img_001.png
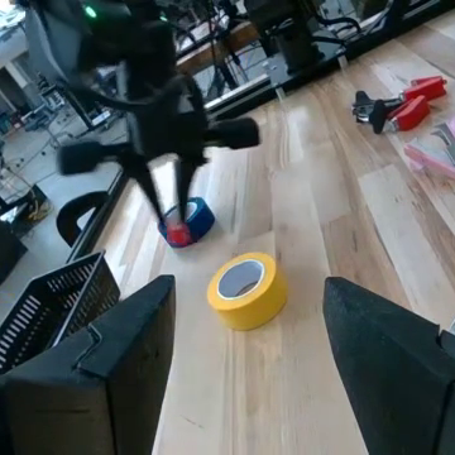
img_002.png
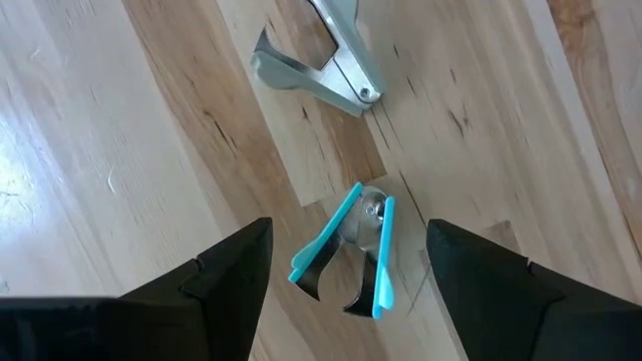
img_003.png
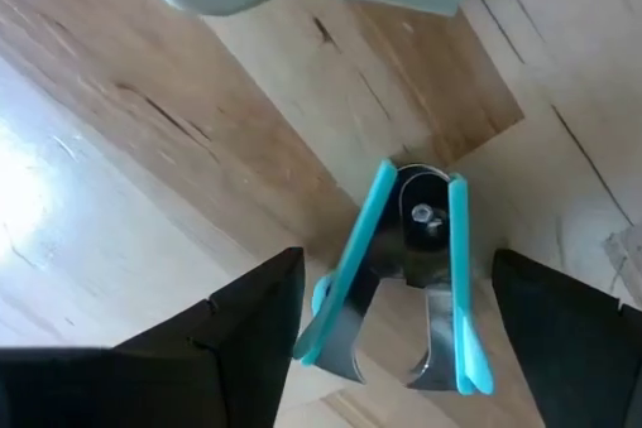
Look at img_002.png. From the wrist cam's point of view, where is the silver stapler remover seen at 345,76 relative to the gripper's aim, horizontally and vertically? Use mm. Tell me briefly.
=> 1 millimetre left and 51 millimetres up, then it's aligned.
